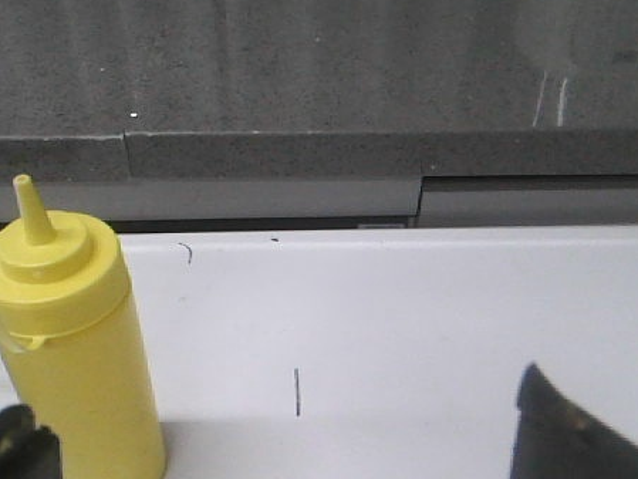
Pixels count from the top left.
The scene depth at the point at (519, 64) is 60.1 centimetres.
Going straight from the point at (519, 64) to the point at (225, 128) covers 25.8 centimetres.
Measured point to point, the point at (536, 256) and the point at (293, 16) are 32.5 centimetres apart.
The distance from the camera to the point at (536, 256) is 55.2 centimetres.
Between the point at (243, 294) and the point at (293, 16), the more distant from the lens is the point at (293, 16).
The point at (336, 367) has a depth from the camera of 45.9 centimetres.
Seen from the camera, the point at (509, 94) lies at a depth of 55.8 centimetres.
